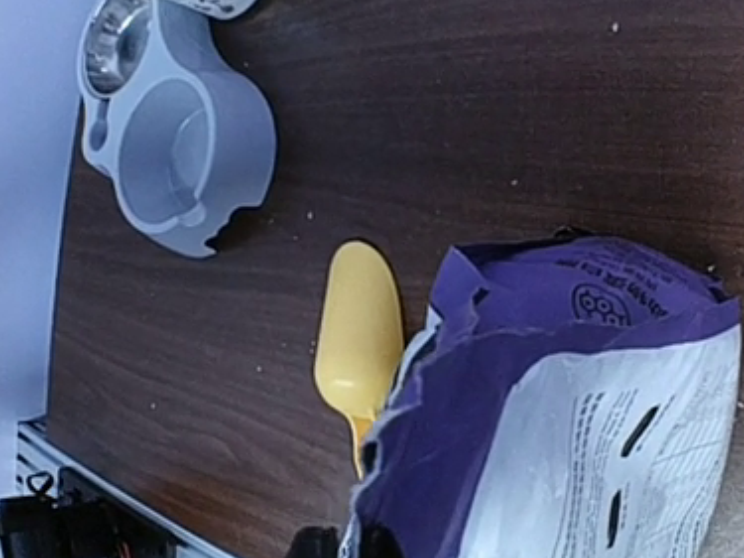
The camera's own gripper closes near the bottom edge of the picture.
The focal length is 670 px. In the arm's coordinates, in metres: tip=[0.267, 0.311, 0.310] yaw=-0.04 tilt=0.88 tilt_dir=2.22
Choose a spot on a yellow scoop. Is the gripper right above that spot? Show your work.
Yellow scoop: at (362, 332)
Spot straight below the gripper: (682, 387)
Error right in the image ≈ -0.194 m
Error up in the image ≈ 0.041 m
Image right, in the arm's axes = (cos(yaw), sin(yaw)) = (cos(-0.04), sin(-0.04)) = (0.999, -0.040)
Image up, in the arm's axes = (-sin(yaw), cos(yaw)) = (0.040, 0.999)
Move = error right * image right + error up * image up = -0.194 * (0.999, -0.040) + 0.041 * (0.040, 0.999) = (-0.192, 0.049) m
New position = tip + move = (0.267, 0.311) + (-0.192, 0.049) = (0.075, 0.360) m
Distance to move = sqrt((-0.192)^2 + 0.049^2) = 0.198 m
Lined up (within 0.02 m)? 0.198 >= 0.02, so no
